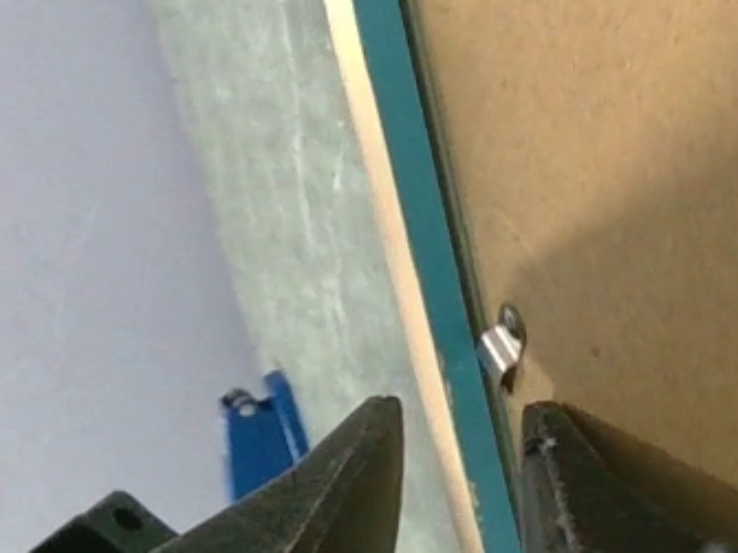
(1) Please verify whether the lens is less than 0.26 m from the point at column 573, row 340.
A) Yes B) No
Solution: A) Yes
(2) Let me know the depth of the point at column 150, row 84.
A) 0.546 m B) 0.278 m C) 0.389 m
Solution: A) 0.546 m
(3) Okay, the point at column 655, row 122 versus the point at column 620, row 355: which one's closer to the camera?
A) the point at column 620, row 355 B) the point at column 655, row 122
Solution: B) the point at column 655, row 122
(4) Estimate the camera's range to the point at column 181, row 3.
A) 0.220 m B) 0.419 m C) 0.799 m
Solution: B) 0.419 m
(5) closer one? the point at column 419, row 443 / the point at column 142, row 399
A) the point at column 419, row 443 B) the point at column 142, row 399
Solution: A) the point at column 419, row 443
